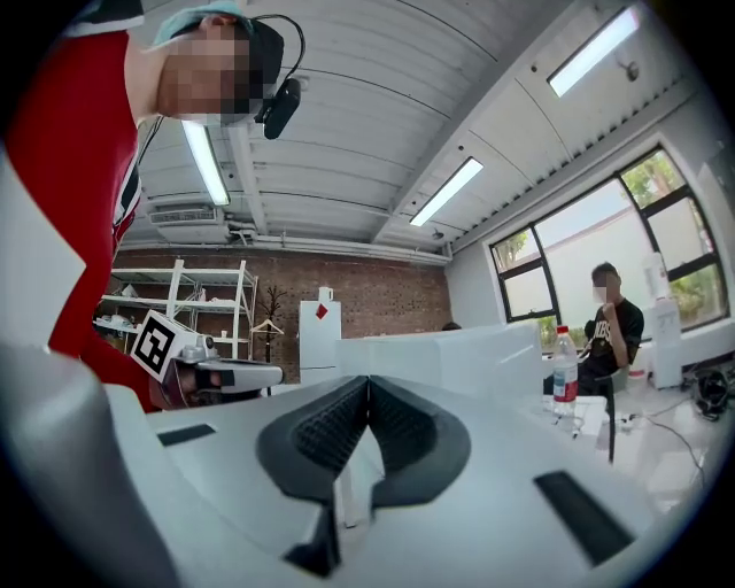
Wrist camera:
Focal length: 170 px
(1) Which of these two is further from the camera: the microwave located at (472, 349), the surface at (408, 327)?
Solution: the surface at (408, 327)
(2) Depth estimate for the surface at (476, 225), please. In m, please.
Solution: It's roughly 2.841 m from the lens.
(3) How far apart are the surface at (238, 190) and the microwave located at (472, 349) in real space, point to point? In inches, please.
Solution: About 110.2 in.
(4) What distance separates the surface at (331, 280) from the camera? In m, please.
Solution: I'd say 2.880 m.
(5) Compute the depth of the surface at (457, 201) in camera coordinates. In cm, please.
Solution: About 226.5 cm.
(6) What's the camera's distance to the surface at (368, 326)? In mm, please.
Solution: 2878 mm or so.
